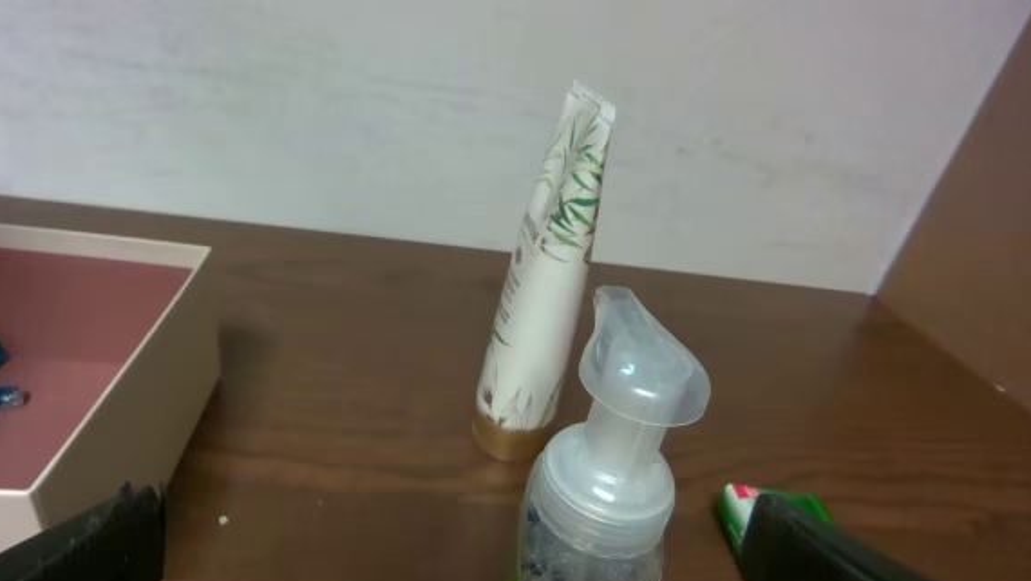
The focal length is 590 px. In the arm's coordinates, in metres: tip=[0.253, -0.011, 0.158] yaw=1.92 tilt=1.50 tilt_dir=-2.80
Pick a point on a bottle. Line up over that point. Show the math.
Bottle: at (599, 487)
Going straight down, the gripper lands: below the image
Gap right in the image ≈ 0.045 m
Gap up in the image ≈ 0.057 m
Image right, in the arm's axes = (cos(yaw), sin(yaw)) = (cos(1.92), sin(1.92)) = (-0.342, 0.940)
Image up, in the arm's axes = (-sin(yaw), cos(yaw)) = (-0.940, -0.342)
Move = gap right · image right + gap up · image up = 0.045 · (-0.342, 0.940) + 0.057 · (-0.940, -0.342) = (-0.069, 0.023) m
Target = tip + move = (0.253, -0.011) + (-0.069, 0.023) = (0.184, 0.012) m
Length of the move = √((-0.069)² + 0.023²) = 0.073 m
Already lined up (within 0.02 m)? 0.073 ≥ 0.02, so no
